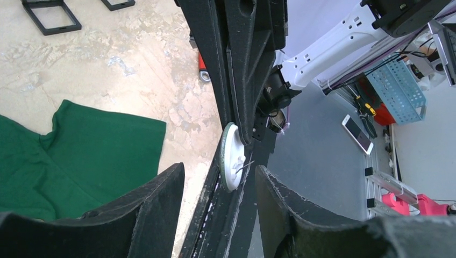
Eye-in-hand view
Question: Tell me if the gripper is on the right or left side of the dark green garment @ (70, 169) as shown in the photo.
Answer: Right.

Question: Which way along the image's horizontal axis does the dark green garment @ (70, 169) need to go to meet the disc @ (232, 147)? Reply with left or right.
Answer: Right.

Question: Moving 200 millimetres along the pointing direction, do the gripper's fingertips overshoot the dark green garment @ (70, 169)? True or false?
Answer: True.

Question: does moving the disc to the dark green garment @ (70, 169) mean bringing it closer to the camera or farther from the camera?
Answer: Farther.

